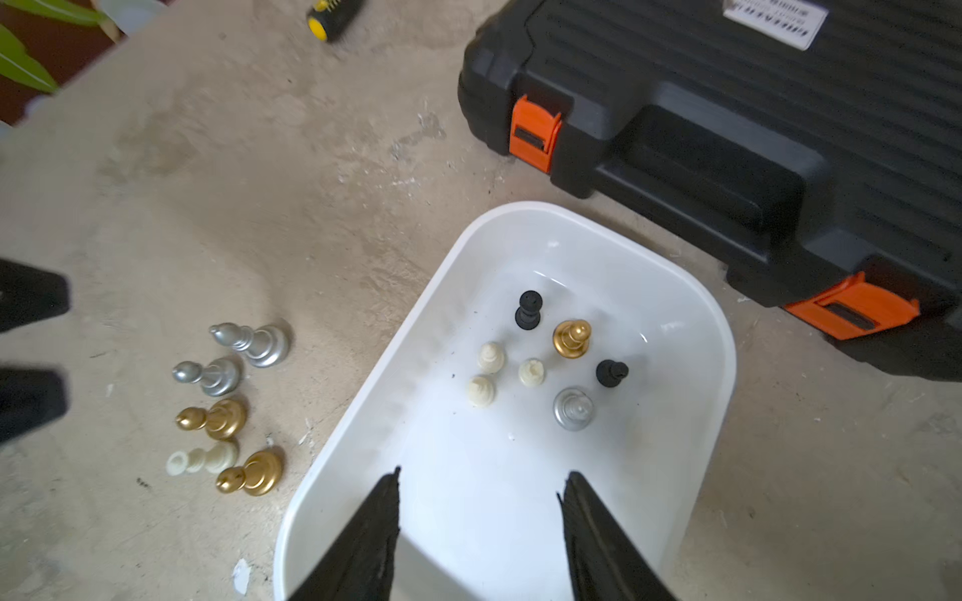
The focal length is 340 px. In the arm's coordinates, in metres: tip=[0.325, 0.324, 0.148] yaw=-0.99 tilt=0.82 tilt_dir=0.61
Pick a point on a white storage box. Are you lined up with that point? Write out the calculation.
White storage box: pixel (364, 396)
Going straight down, the gripper lands at: (486, 459)
Gap right in the picture ≈ -0.063 m
Gap up in the picture ≈ 0.030 m
Picture right, in the arm's axes = (cos(yaw), sin(yaw)) = (cos(-0.99), sin(-0.99)) = (0.549, -0.836)
Picture up, in the arm's axes = (-sin(yaw), cos(yaw)) = (0.836, 0.549)
Move = gap right * picture right + gap up * picture up = -0.063 * (0.549, -0.836) + 0.030 * (0.836, 0.549) = (-0.010, 0.069) m
New position = tip + move = (0.325, 0.324) + (-0.010, 0.069) = (0.315, 0.393) m
Length of the move = sqrt((-0.010)^2 + 0.069^2) = 0.070 m
Lined up (within 0.02 m)? 0.070 >= 0.02, so no
